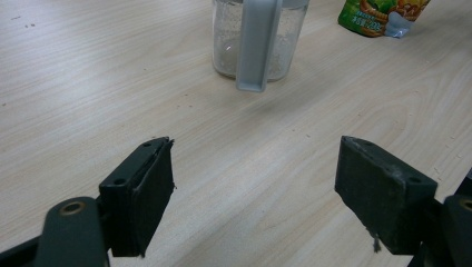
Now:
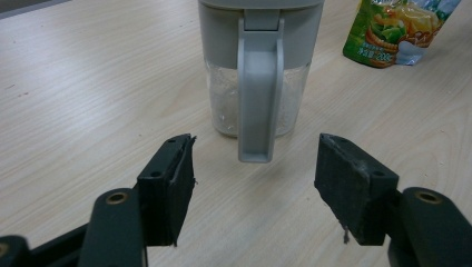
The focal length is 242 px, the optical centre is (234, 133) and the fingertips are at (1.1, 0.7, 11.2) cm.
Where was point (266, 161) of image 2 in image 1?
[260, 91]
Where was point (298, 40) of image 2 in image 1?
out of view
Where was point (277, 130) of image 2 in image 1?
[272, 74]
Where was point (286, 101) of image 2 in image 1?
[282, 43]
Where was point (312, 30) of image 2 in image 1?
out of view
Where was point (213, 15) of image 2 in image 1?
out of view
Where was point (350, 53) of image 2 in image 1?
[344, 22]
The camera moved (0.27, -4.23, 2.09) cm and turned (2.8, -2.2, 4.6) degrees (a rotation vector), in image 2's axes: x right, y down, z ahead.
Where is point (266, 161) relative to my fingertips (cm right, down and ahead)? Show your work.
Match in image 1: (260, 91)
Lens distortion: small
Without the rotation = (260, 91) rotated by (-2.8, 2.2, -4.6) degrees = (266, 101)
Disparity in y = 101 - 161 = -60 px
Pixels from centre = 101 - 133 = -32 px
Depth = (focal length · move down - pixels from centre · move ahead) / disparity = (242 · (-4.23) - (-32) · 2.09) / (-60) = (-1023.66 - (-66.88)) / (-60) = -956.78 / (-60) = 15.9 cm
Right of the camera = (x - centre x) · depth / focal length = (266 - 234) · 15.9 / 242 = 2.1 cm
Down from the camera = (y - centre y) · depth / focal length = (161 - 133) · 15.9 / 242 = 1.8 cm
From the fingertips = (right, down, depth) - fingertips = (2.1, 1.8, 15.9) - (1.1, 0.7, 11.2) = (1.0, 1.1, 4.7) cm
Between the fingers? no
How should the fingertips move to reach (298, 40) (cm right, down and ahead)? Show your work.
Match in image 1: out of view, so can't triangulate
Estimated depth ≈ 14.0 cm
Right of the camera = (x - centre x) · depth / focal length = (298 - 234) · 14.0 / 242 = 3.7 cm
Down from the camera = (y - centre y) · depth / focal length = (40 - 133) · 14.0 / 242 = -5.4 cm
From the fingertips = (right, down, depth) - fingertips = (3.7, -5.4, 14.0) - (1.1, 0.7, 11.2) = (2.6, -6.1, 2.8) cm
Between the fingers? no
